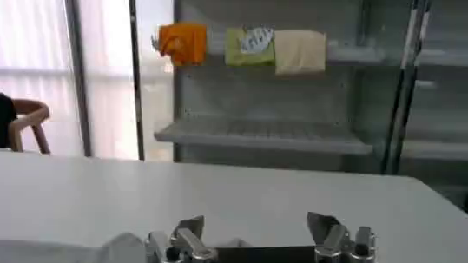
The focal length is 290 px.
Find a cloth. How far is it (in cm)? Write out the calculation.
Location: (300, 44)
Opposite edges: (275, 52), (326, 52)
Span in the image = 326 - 275 = 51 px
True span ~ 19.0 cm
Depth = focal length * true span / span in the image = 290 * 19.0 / 51 = 108.0 cm
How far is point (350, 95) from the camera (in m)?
1.46
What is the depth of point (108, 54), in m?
1.73
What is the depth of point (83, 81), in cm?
179.2
